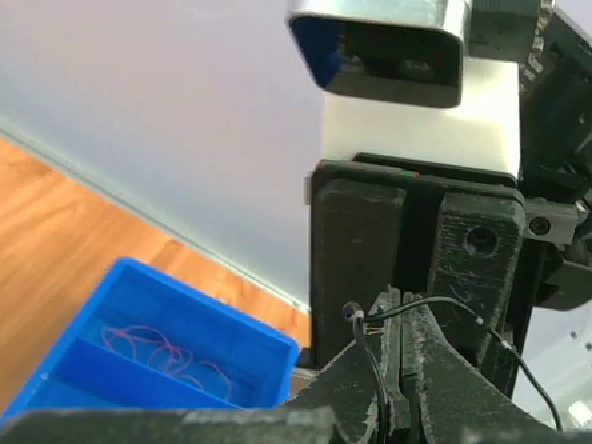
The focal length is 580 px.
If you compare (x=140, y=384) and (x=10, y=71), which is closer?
(x=140, y=384)

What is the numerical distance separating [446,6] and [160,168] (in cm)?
73.6

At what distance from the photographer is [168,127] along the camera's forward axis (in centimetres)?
79.6

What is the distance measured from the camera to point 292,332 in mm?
752

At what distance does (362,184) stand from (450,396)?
84 mm

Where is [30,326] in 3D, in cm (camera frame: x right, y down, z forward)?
(-24.4, 9.8, 59.0)

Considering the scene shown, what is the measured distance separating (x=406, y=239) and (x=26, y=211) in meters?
0.624

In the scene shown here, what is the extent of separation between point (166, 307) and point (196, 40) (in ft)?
1.070

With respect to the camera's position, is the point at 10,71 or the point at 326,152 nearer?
the point at 326,152

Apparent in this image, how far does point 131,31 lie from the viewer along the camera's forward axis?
742 millimetres

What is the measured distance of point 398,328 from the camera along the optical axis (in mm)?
112

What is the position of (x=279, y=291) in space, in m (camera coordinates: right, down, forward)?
(-0.021, 0.101, 0.858)

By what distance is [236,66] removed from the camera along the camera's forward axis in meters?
0.732

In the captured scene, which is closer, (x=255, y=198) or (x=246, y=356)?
(x=246, y=356)

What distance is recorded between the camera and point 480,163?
15.7 centimetres

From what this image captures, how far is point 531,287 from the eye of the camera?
0.181 meters

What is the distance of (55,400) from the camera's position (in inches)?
21.29
